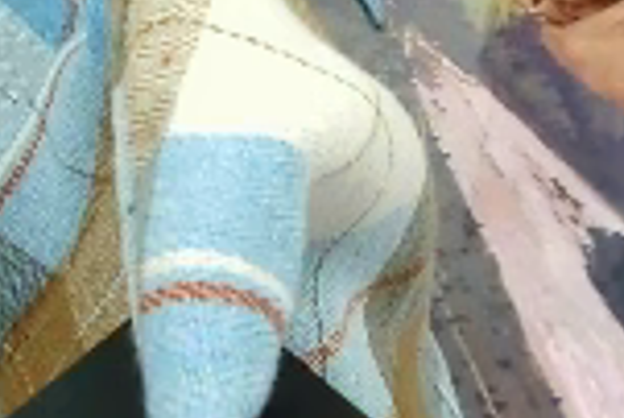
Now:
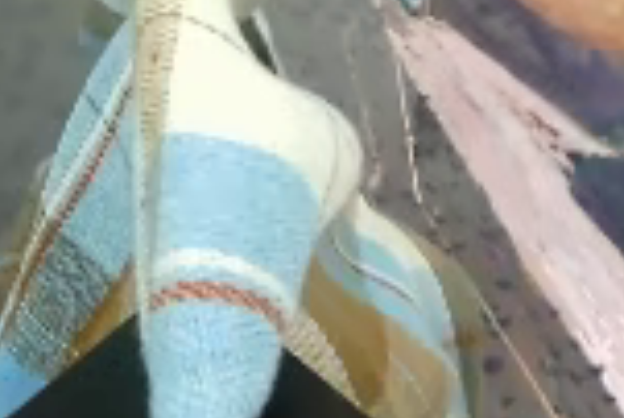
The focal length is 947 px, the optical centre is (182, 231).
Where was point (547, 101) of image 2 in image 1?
[573, 170]
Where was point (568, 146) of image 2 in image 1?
[589, 221]
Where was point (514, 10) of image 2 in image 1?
[546, 67]
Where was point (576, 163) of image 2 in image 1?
[596, 240]
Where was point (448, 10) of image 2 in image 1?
[479, 65]
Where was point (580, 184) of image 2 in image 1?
[598, 263]
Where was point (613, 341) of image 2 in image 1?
out of view
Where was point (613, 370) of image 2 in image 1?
out of view
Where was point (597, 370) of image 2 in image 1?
out of view
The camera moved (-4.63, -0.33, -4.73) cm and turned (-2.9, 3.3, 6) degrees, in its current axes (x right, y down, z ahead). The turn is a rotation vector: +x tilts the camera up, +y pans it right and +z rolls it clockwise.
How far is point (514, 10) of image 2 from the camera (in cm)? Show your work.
Match in image 1: (546, 67)
Lens distortion: small
With the camera's turn undone = (546, 67) rotated by (2.9, -3.3, -6) degrees = (467, -13)
Shift in x = 467 - 514 = -47 px
Pixels from centre = 467 - 182 = 285 px
Depth = (focal length * move right - pixels from centre * move ahead) / shift = (947 * (-4.63) - 285 * (-4.73)) / (-47) = (-4384.61 - (-1348.05)) / (-47) = -3036.56 / (-47) = 64.6 cm
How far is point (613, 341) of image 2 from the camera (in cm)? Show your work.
Match in image 1: out of view, so can't triangulate
Depth by eye ~ 47.9 cm
